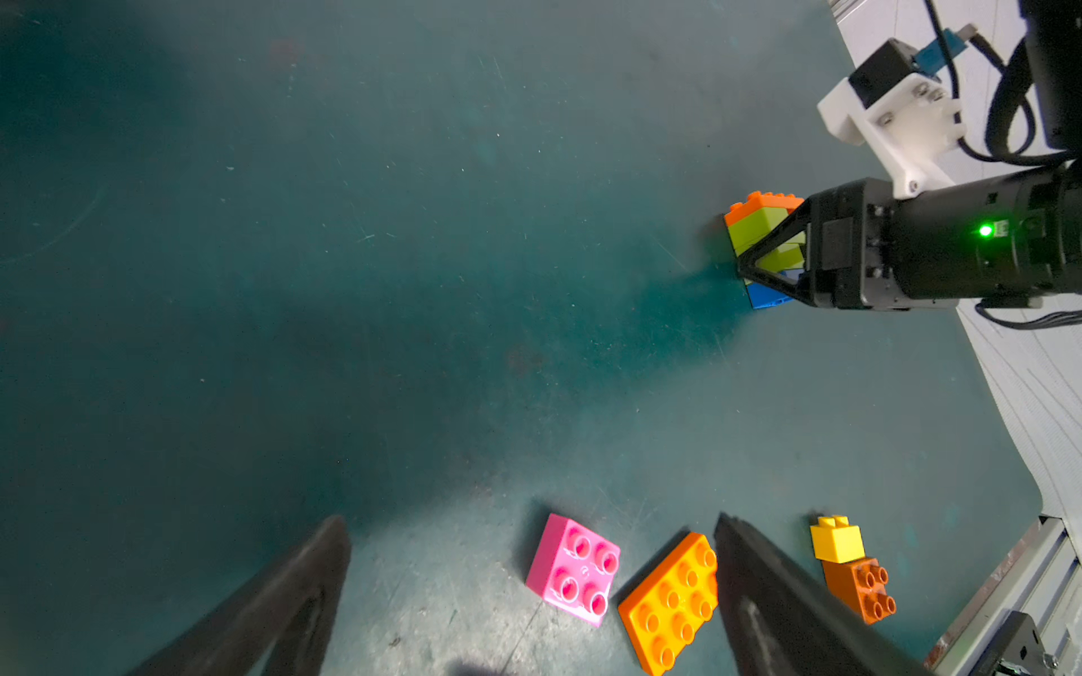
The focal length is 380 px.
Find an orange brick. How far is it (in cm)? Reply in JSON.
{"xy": [670, 604], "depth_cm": 19.0}
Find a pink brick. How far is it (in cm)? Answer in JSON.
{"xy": [576, 559], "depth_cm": 16.7}
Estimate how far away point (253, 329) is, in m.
0.15
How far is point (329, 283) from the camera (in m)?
0.17
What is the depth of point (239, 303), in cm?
15.1
